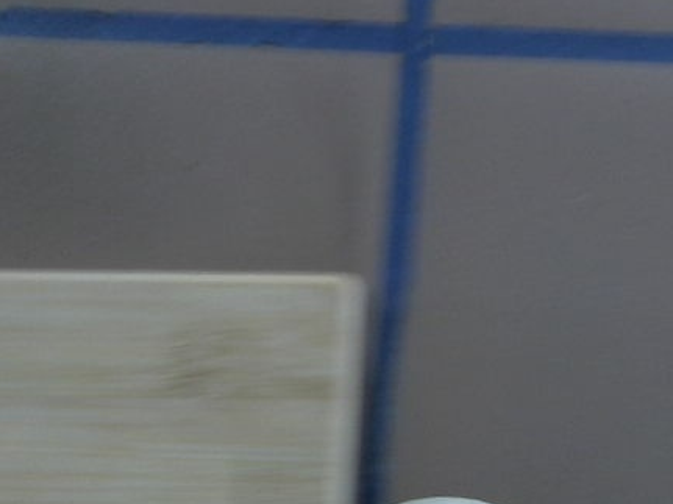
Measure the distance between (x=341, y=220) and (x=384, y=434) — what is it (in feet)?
0.220

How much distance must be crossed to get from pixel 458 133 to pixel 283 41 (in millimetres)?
64

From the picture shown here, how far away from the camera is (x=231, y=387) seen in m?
0.212

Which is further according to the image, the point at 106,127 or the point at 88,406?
the point at 106,127

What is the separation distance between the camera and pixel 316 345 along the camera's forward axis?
21.3 centimetres

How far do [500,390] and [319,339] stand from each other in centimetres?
5.8

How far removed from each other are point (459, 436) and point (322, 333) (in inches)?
2.10

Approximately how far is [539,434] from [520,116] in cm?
10.0

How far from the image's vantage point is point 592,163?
22.4 cm

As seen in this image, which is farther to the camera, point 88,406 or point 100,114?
point 100,114

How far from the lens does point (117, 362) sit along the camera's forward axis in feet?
0.708

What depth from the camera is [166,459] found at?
21.1cm

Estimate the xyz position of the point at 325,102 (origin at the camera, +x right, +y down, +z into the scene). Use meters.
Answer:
(-0.003, -0.048, 0.232)

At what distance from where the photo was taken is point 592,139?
224mm

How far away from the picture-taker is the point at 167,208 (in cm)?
23.4

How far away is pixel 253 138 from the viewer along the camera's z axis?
233 mm

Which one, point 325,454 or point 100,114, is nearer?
point 325,454

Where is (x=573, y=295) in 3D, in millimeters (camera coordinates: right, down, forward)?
(74, 14, 221)

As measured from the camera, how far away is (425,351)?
223mm

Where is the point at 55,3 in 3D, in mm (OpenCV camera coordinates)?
(-91, -81, 243)

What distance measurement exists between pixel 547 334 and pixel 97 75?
0.541 ft
